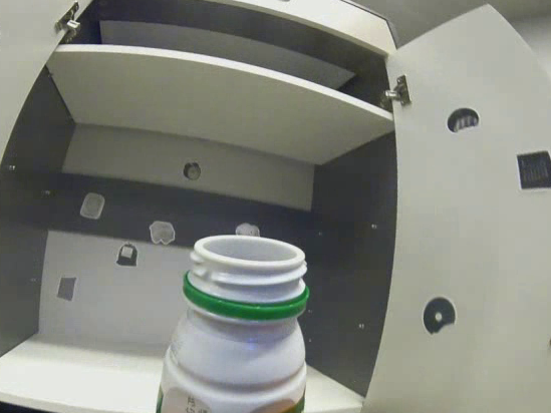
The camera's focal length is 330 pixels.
In this picture, how far from the camera is point [28, 315]? Roughly is fine. 37cm
Which is at less depth: point [208, 130] or point [369, 388]? Point [369, 388]
How far does point [394, 364] lie from the point of view of this shot? Roughly is fine. 32cm
Could you estimate how far point [375, 163] is from the camera? Roughly is fine. 48cm
